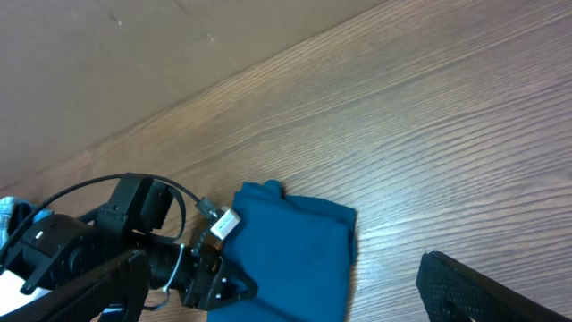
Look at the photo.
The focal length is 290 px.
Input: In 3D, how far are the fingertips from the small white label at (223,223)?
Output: 32.6cm
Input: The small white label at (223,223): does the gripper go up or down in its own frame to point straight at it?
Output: down
